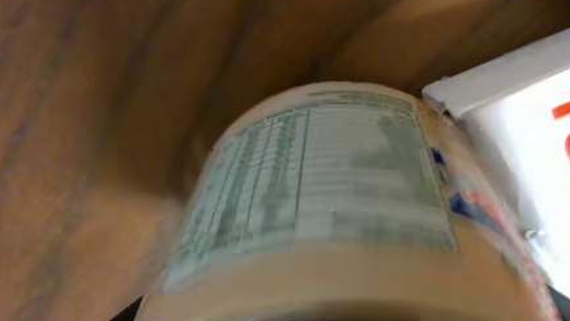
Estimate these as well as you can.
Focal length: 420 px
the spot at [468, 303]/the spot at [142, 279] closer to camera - The spot at [468, 303]
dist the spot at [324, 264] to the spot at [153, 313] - 3 cm
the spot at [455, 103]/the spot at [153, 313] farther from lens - The spot at [455, 103]
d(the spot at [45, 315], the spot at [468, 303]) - 13 cm
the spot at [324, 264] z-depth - 6 cm
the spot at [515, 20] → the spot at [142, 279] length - 13 cm
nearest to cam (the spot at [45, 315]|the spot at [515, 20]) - The spot at [515, 20]
